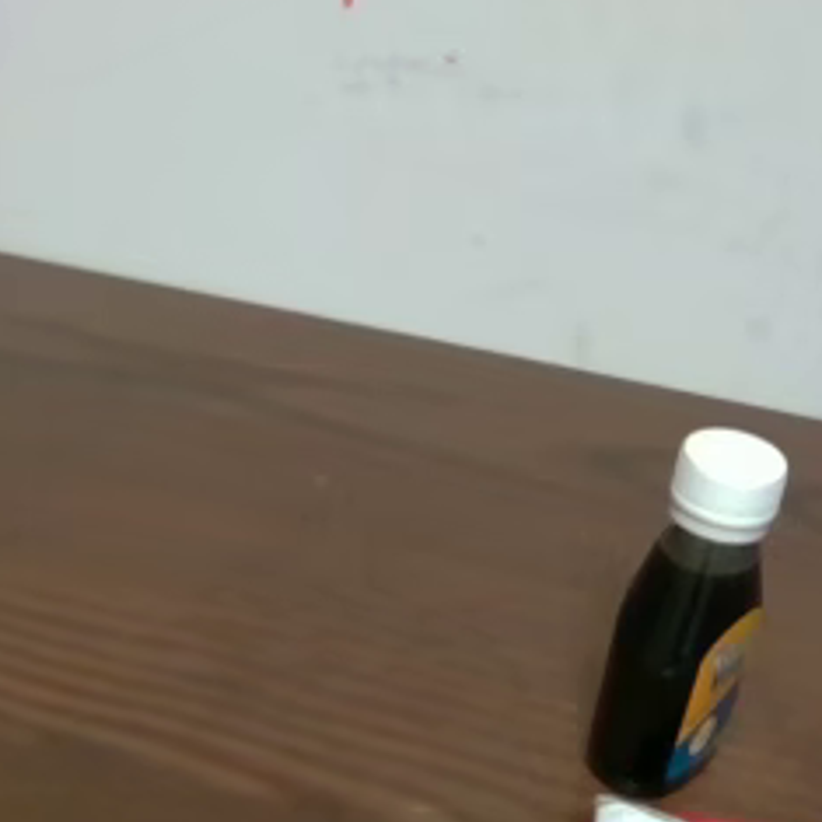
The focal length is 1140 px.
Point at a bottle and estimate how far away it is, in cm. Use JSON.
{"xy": [687, 620], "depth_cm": 32.1}
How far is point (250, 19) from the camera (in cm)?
54.2
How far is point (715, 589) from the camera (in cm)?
31.7
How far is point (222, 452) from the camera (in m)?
0.490
